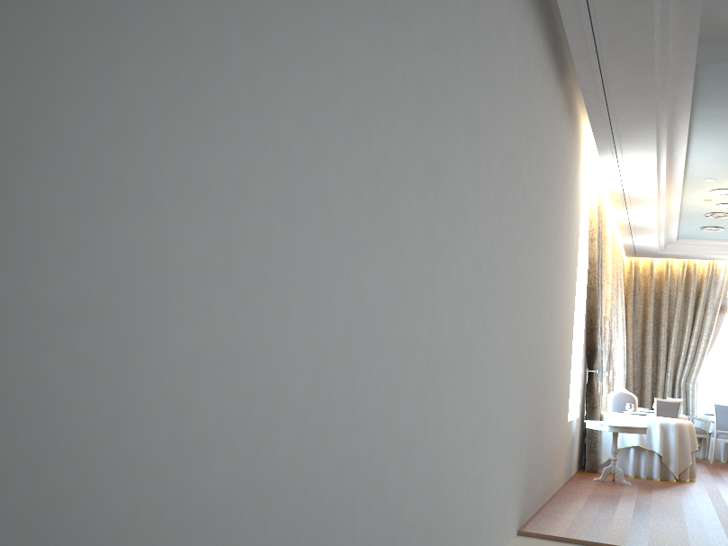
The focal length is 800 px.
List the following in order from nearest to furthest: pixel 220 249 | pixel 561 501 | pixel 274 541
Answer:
pixel 220 249 → pixel 274 541 → pixel 561 501

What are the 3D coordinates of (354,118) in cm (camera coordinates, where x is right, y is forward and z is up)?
(-3, 284, 55)

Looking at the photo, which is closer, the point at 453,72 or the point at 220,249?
the point at 220,249

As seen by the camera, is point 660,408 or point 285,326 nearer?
point 285,326

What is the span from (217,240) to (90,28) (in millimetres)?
626

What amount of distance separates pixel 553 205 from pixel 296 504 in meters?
5.81

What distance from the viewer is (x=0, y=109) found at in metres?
1.37

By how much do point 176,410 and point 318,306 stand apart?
2.67ft

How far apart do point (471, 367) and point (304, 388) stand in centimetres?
237

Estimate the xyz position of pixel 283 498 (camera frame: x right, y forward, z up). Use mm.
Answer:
(-247, 2441, -690)

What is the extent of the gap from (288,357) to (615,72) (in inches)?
224

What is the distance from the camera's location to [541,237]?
710 centimetres

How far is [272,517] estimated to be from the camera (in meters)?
2.38

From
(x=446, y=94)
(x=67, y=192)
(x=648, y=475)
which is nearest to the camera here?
(x=67, y=192)

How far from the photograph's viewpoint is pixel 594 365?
11.7m

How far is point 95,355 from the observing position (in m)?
1.62

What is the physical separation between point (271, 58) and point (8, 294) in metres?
1.12

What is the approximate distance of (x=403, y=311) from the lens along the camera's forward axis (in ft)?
11.4

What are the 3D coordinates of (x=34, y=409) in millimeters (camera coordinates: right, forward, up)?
(-599, 1469, -249)

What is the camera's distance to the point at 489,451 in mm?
5353

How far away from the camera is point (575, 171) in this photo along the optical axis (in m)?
9.39

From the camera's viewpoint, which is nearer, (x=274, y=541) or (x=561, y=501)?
(x=274, y=541)

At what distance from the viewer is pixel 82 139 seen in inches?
61.2
